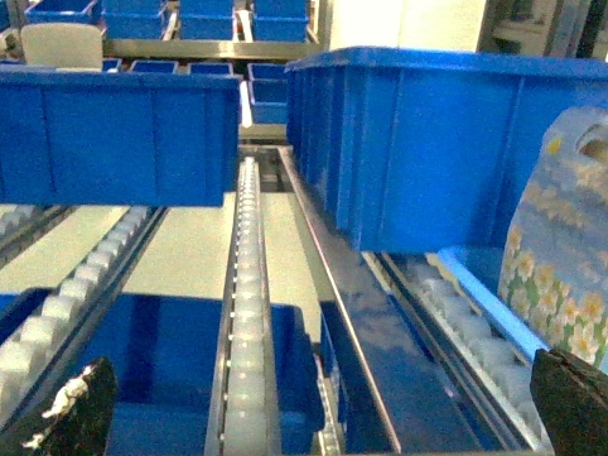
The gripper's remaining advance to be level with the bag at pixel (589, 269) is 16 centimetres.
With the gripper as reference, the bag at pixel (589, 269) sits to the right.
